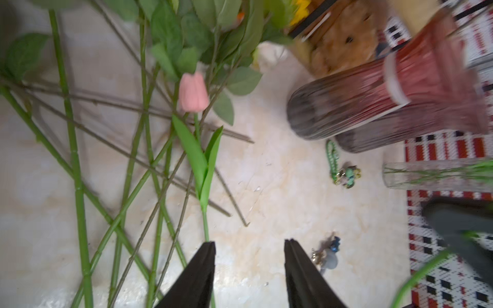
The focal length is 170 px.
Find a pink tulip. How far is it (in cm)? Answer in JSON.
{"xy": [194, 96], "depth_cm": 20.1}
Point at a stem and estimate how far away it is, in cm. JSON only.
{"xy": [64, 85], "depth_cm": 17.7}
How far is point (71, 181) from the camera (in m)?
0.176
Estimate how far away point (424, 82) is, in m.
0.185
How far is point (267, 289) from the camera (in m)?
0.280
